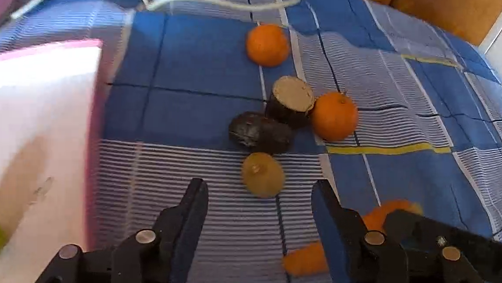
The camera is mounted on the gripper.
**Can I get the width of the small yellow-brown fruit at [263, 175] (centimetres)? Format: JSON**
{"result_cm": 2.9}

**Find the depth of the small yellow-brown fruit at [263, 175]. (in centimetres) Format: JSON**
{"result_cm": 15.4}

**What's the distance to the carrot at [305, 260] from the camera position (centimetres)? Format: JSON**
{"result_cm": 12.8}

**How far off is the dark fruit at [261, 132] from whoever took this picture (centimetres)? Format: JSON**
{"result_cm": 16.8}

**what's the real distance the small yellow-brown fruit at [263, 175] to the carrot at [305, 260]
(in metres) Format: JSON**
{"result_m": 0.055}

